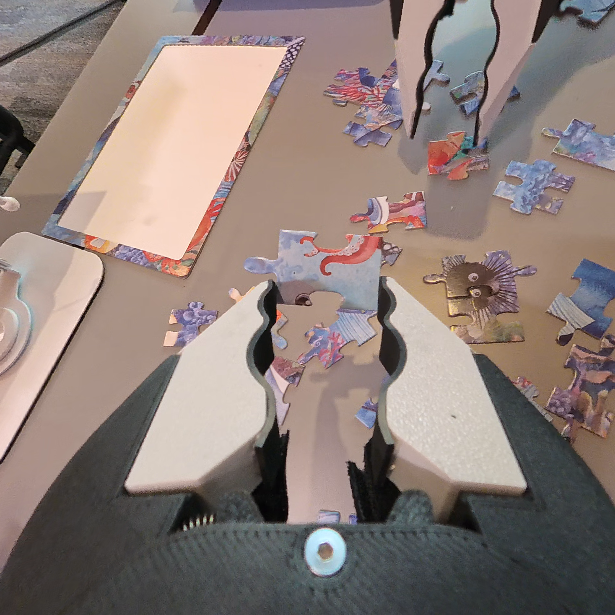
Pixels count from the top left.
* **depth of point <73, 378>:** 323 millimetres
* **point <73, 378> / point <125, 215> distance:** 172 millimetres
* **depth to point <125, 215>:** 375 millimetres
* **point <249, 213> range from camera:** 326 millimetres
